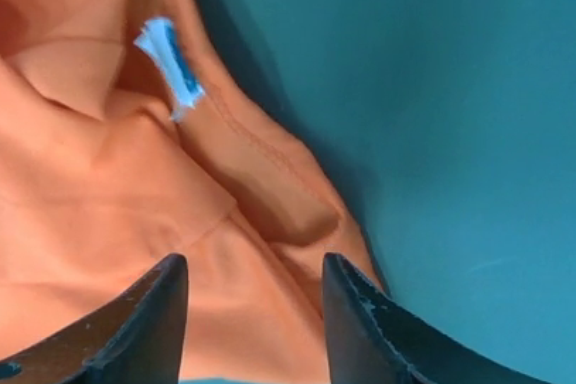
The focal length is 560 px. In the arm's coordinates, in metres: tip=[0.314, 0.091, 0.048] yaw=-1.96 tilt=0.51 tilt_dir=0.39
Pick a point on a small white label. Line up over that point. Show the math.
Small white label: at (169, 67)
Where the gripper would land: (289, 204)
Gap right in the image ≈ -0.040 m
Gap up in the image ≈ 0.039 m
Image right, in the arm's axes = (cos(yaw), sin(yaw)) = (cos(-1.96), sin(-1.96)) = (-0.379, -0.925)
Image up, in the arm's axes = (-sin(yaw), cos(yaw)) = (0.925, -0.379)
Move = gap right × image right + gap up × image up = -0.040 × (-0.379, -0.925) + 0.039 × (0.925, -0.379) = (0.051, 0.022) m
Goal = tip + move = (0.314, 0.091) + (0.051, 0.022) = (0.365, 0.113) m
Distance to move = √(0.051² + 0.022²) = 0.056 m
Lined up already (within 0.02 m)? 0.056 ≥ 0.02, so no
